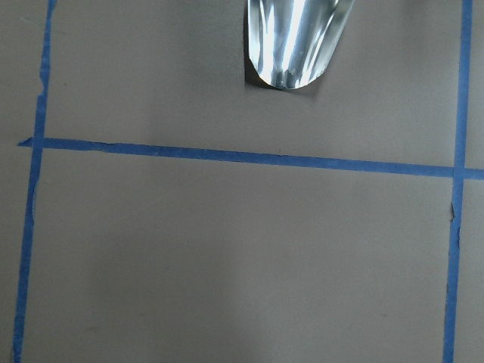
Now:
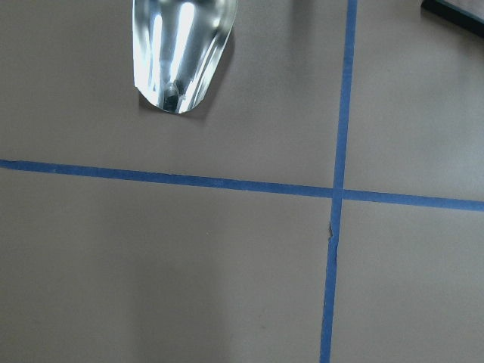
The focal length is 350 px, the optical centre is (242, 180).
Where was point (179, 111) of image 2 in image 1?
[291, 87]
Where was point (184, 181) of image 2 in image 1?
[296, 163]
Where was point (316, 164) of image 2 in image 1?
[435, 142]
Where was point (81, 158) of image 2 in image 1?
[185, 139]
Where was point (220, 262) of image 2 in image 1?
[337, 247]
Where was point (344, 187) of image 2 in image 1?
[465, 166]
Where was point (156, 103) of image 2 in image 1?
[269, 80]
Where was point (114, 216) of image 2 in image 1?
[222, 201]
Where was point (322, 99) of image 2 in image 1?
[440, 73]
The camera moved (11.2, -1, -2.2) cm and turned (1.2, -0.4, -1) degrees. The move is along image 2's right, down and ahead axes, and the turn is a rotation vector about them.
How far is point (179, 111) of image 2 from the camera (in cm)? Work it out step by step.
Match in image 1: (291, 87)
Lens distortion: small
With the camera's turn undone = (291, 87) rotated by (-1.2, 0.4, 1) degrees = (295, 96)
Parallax in x = 295 - 179 = 116 px
Pixels from centre = 295 - 242 = 53 px
Depth = (focal length · move right - pixels from centre · move ahead) / parallax = (350 · 11.2 - 53 · (-2.2)) / 116 = (3920 - (-116.6)) / 116 = 4036.6 / 116 = 34.8 cm
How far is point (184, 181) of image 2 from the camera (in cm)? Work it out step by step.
Match in image 1: (296, 163)
Lens distortion: small
With the camera's turn undone = (296, 163) rotated by (-1.2, 0.4, 1) degrees = (299, 171)
Parallax in x = 299 - 184 = 115 px
Pixels from centre = 299 - 242 = 57 px
Depth = (focal length · move right - pixels from centre · move ahead) / parallax = (350 · 11.2 - 57 · (-2.2)) / 115 = (3920 - (-125.4)) / 115 = 4045.4 / 115 = 35.2 cm
